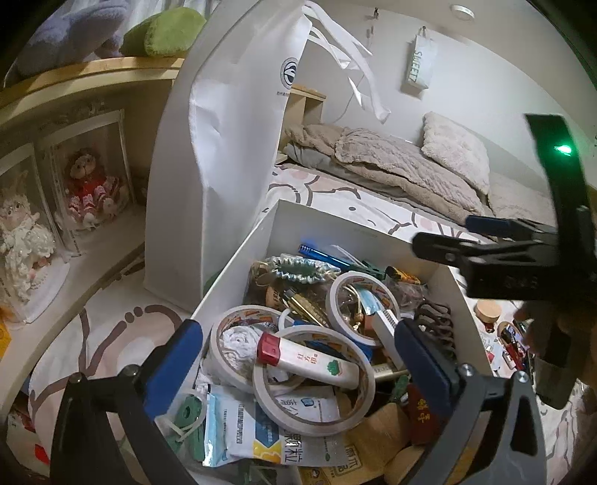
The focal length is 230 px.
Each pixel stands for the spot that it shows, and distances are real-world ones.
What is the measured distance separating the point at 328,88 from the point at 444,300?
1214 millimetres

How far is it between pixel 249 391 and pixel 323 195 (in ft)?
1.879

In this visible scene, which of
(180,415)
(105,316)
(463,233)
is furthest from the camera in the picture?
(463,233)

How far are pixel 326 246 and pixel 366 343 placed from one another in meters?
0.156

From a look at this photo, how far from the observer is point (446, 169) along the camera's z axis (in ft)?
2.574

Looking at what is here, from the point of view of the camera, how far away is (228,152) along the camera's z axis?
0.187m

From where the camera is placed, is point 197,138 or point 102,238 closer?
point 197,138

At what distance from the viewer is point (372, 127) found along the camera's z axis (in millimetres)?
1049

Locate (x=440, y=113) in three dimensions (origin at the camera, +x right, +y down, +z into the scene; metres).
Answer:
(0.760, -0.751, 0.858)

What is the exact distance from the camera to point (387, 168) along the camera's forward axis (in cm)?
73.8

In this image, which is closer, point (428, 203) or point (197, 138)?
point (197, 138)

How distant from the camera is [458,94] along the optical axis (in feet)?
2.450

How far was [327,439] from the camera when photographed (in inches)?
4.63

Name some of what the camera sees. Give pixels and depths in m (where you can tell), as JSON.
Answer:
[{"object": "red cap", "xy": [268, 349], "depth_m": 0.146}, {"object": "blue pen", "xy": [324, 255]}]

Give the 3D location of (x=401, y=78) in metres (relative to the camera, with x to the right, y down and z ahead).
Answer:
(0.547, -0.919, 0.826)

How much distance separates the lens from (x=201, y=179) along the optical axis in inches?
6.39

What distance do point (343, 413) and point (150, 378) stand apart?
14.0 cm

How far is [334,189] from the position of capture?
2.237 ft
